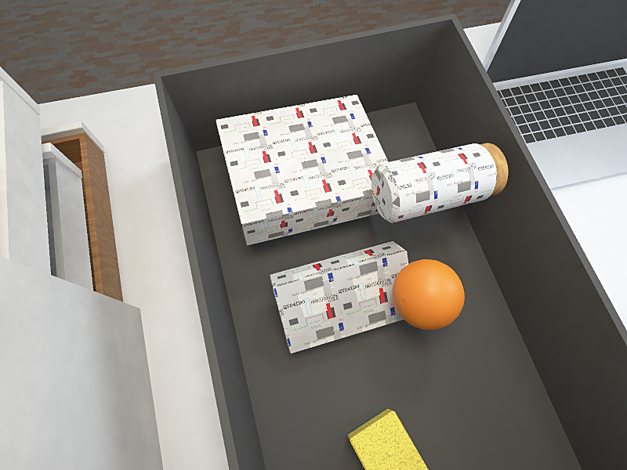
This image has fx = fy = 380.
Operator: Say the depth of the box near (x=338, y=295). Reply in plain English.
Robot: Approximately 18.6 inches.
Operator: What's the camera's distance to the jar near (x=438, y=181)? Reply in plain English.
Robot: Roughly 16.4 inches from the viewpoint.
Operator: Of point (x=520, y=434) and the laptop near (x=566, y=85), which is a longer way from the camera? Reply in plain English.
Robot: That would be the laptop near (x=566, y=85).
